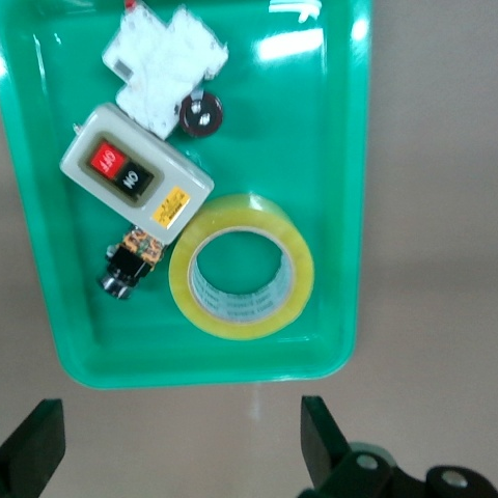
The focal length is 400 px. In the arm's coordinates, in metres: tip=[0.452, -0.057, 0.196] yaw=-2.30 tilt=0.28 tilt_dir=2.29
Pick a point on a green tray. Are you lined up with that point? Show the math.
Green tray: at (287, 145)
Spot straight below the gripper: (205, 242)
Gap right in the picture ≈ 0.068 m
Gap up in the picture ≈ 0.081 m
Picture right, in the arm's axes = (cos(yaw), sin(yaw)) = (cos(-2.30), sin(-2.30)) = (-0.666, -0.746)
Picture up, in the arm's axes = (-sin(yaw), cos(yaw)) = (0.746, -0.666)
Move = gap right × picture right + gap up × picture up = 0.068 × (-0.666, -0.746) + 0.081 × (0.746, -0.666) = (0.015, -0.105) m
Target = tip + move = (0.452, -0.057) + (0.015, -0.105) = (0.467, -0.162) m
Distance to move = √(0.015² + (-0.105)²) = 0.106 m
Lined up (within 0.02 m)? 0.106 ≥ 0.02, so no
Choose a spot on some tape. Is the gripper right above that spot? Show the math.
Tape: at (253, 315)
Spot straight below the gripper: (205, 242)
Gap right in the picture ≈ 0.040 m
Gap up in the picture ≈ -0.050 m
Picture right, in the arm's axes = (cos(yaw), sin(yaw)) = (cos(-2.30), sin(-2.30)) = (-0.666, -0.746)
Picture up, in the arm's axes = (-sin(yaw), cos(yaw)) = (0.746, -0.666)
Move = gap right × picture right + gap up × picture up = 0.040 × (-0.666, -0.746) + (-0.050) × (0.746, -0.666) = (-0.064, 0.003) m
Target = tip + move = (0.452, -0.057) + (-0.064, 0.003) = (0.388, -0.054) m
Distance to move = √((-0.064)² + 0.003²) = 0.064 m
Lined up (within 0.02 m)? 0.064 ≥ 0.02, so no
